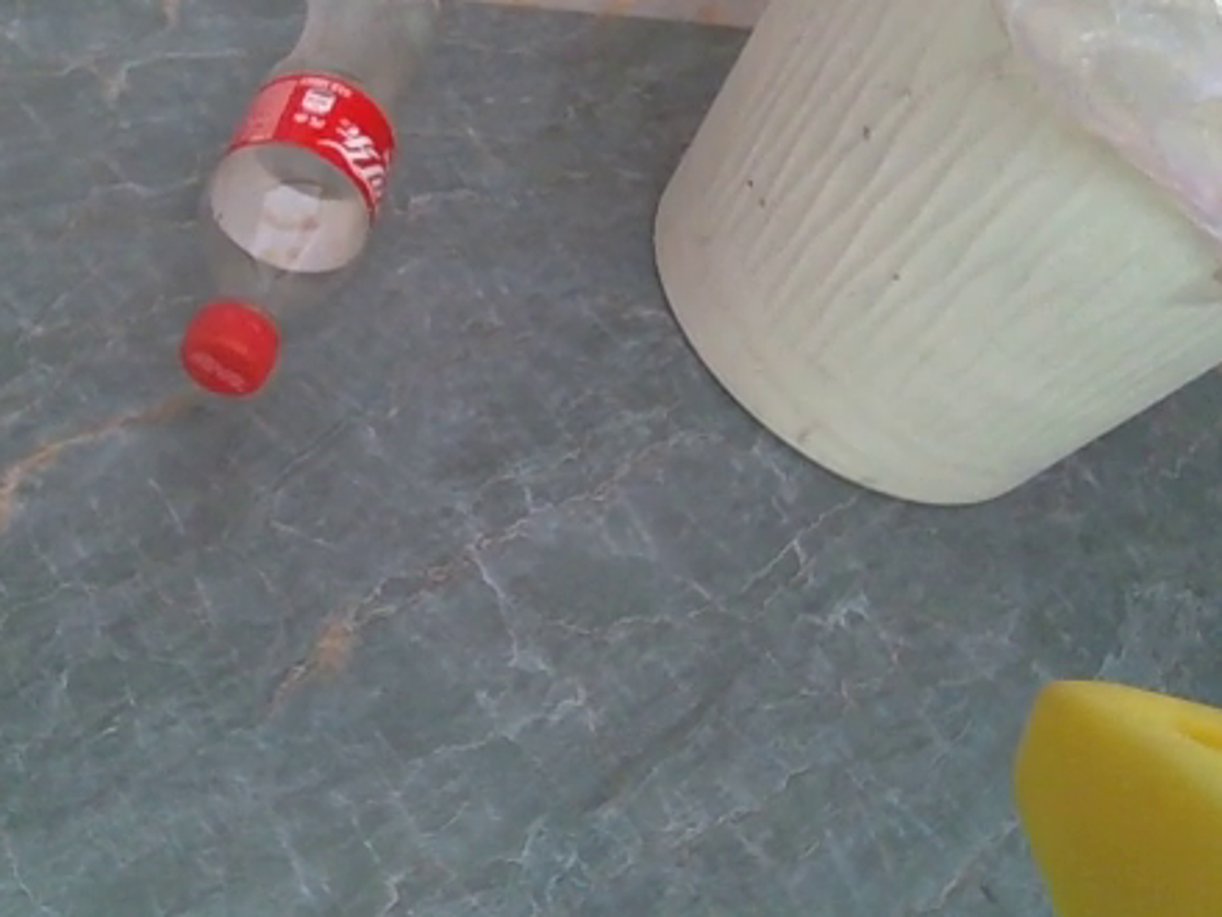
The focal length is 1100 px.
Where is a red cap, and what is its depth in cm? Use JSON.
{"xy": [231, 340], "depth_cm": 35.1}
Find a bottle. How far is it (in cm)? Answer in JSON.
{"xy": [293, 198], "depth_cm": 39.8}
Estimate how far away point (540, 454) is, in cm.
42.1
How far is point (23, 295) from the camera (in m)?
0.385
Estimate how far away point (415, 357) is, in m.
0.429
